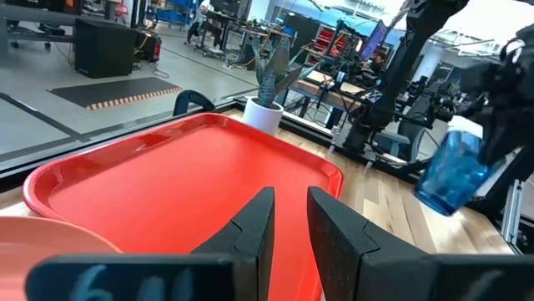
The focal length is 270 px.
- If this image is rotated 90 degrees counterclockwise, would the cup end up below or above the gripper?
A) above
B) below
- A)
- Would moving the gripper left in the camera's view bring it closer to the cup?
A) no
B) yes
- A)
